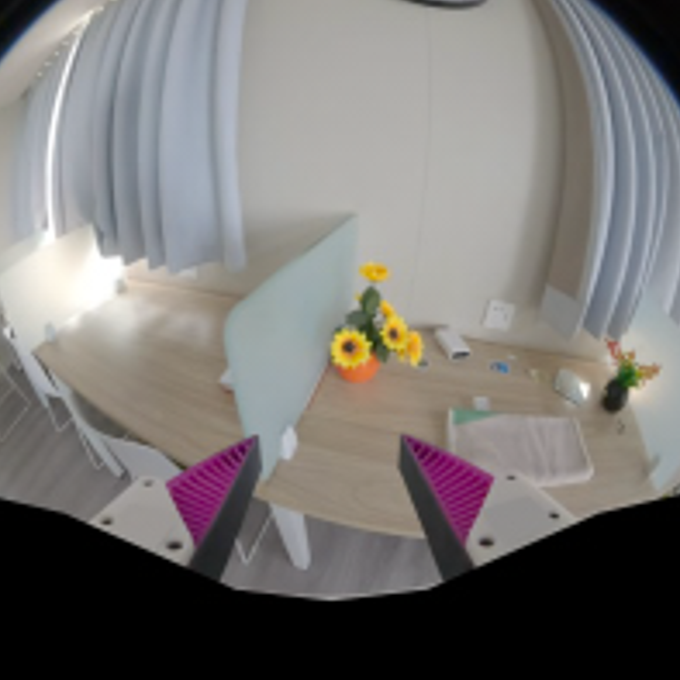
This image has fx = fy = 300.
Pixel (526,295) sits 0.76m from the camera.
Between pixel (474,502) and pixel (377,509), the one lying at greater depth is pixel (377,509).
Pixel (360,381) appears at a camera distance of 0.69m.
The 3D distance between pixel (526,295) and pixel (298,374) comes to 0.69m.
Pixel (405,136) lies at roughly 0.62m from the camera.
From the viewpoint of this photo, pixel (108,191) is 0.77m away.
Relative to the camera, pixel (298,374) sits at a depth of 0.53m.
